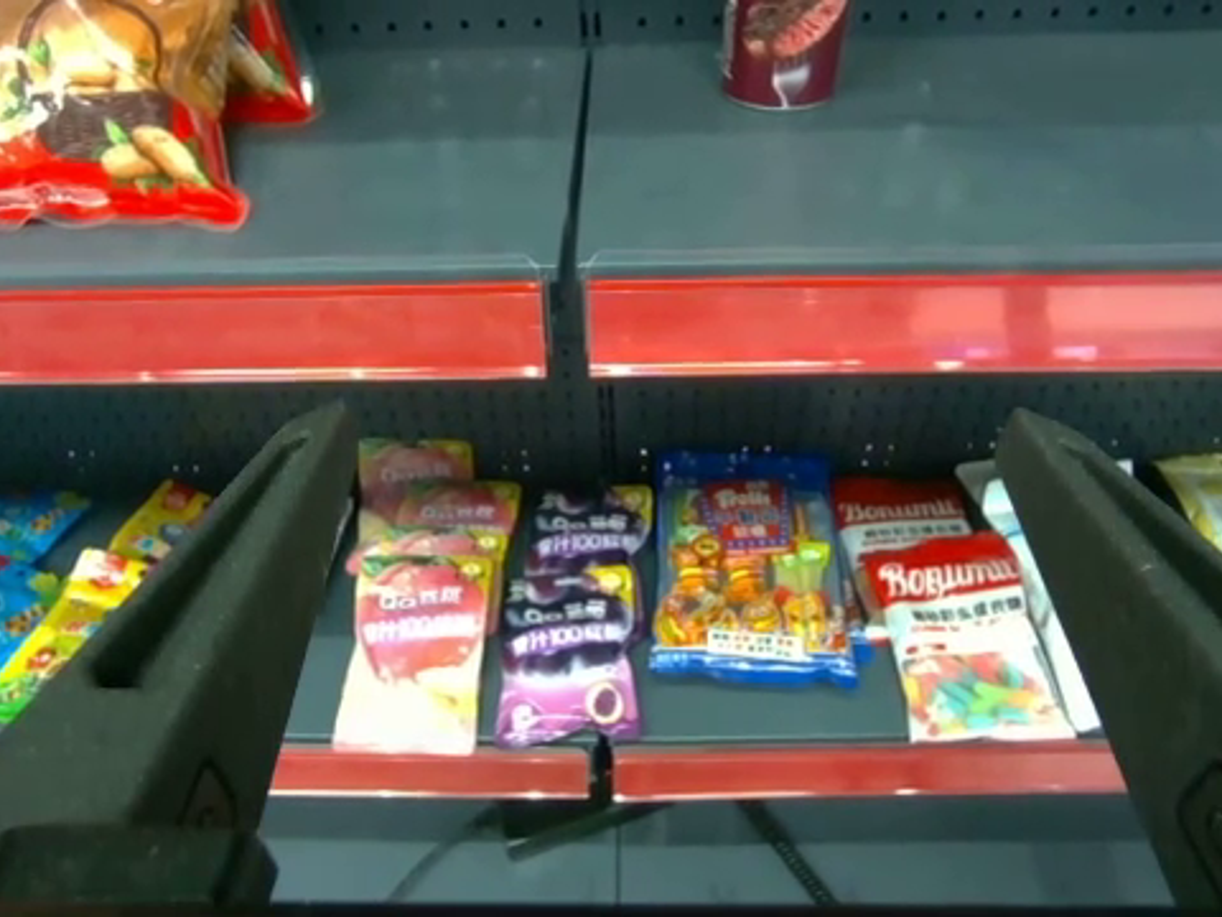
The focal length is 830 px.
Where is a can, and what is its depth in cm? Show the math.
Pixel: (765, 67)
Opposite edges: (724, 54), (841, 54)
Span in the image = 841 − 724 = 117 px
Real span ≈ 6.4 cm
Depth = focal length × real span ÷ span in the image = 830 × 6.4 ÷ 117 = 45.4 cm
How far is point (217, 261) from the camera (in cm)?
35.6
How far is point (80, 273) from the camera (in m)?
0.36
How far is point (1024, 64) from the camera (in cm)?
51.3
